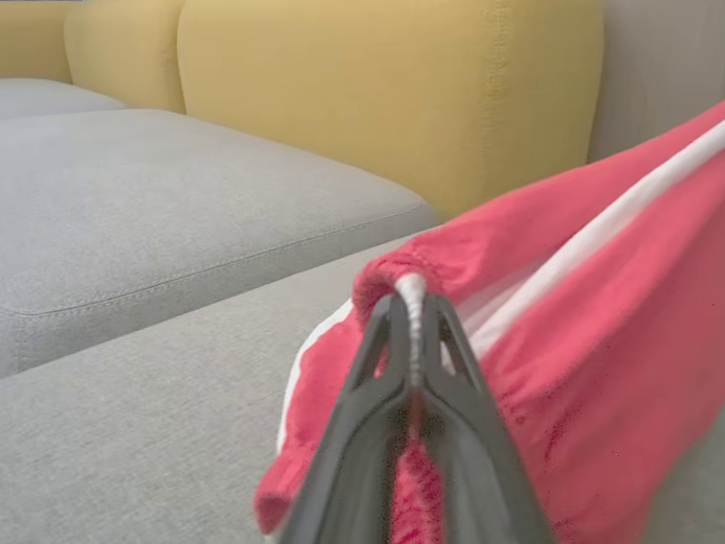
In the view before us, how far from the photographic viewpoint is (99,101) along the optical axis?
5.380 feet

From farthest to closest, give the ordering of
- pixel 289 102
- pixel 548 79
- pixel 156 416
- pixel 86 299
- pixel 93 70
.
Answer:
pixel 93 70 → pixel 289 102 → pixel 548 79 → pixel 86 299 → pixel 156 416

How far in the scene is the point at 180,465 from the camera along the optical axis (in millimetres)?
229

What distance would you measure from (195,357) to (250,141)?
0.744 meters

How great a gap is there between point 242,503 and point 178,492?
2.9cm

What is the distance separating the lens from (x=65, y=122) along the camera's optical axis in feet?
3.723

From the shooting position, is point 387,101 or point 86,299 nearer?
point 86,299

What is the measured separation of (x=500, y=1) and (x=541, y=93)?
0.464ft

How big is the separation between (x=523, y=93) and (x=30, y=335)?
25.45 inches

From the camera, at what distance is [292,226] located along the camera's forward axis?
2.016ft

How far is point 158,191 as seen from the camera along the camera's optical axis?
660 millimetres

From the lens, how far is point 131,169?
29.76 inches

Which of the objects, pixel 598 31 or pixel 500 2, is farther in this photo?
pixel 598 31

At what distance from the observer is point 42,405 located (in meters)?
0.279

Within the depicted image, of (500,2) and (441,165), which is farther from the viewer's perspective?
(441,165)

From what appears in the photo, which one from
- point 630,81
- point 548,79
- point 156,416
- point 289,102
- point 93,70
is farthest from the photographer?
point 93,70

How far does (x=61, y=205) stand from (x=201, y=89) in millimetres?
865

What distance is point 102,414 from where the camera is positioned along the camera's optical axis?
0.268 m

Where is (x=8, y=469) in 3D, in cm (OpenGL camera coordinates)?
(-15.5, -8.7, -23.5)

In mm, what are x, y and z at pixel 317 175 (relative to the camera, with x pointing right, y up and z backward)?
(-64, 141, -762)

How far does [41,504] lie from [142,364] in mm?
104

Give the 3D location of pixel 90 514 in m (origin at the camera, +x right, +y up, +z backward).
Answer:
(-0.107, -0.095, -0.208)

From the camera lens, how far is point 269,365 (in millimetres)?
295
